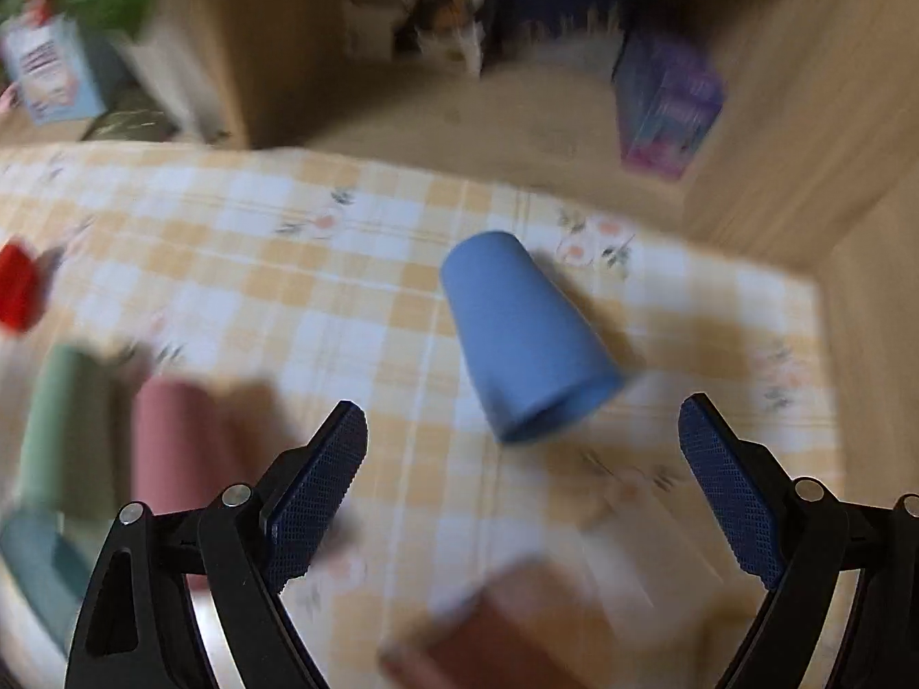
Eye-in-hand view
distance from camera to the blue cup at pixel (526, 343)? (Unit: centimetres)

20 centimetres.

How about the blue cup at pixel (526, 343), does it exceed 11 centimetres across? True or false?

False.

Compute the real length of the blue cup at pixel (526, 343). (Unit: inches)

5 inches.

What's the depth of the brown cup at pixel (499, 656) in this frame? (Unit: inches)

7 inches.

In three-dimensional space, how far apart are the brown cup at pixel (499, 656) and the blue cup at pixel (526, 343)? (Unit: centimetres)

17 centimetres.

